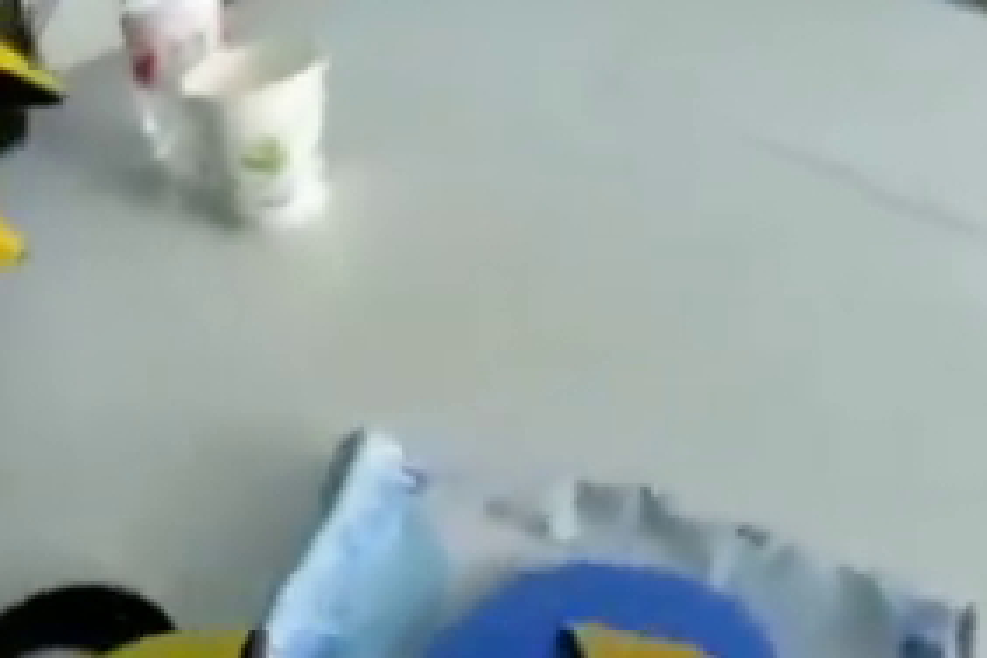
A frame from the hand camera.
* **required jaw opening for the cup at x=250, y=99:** 6.6 centimeters
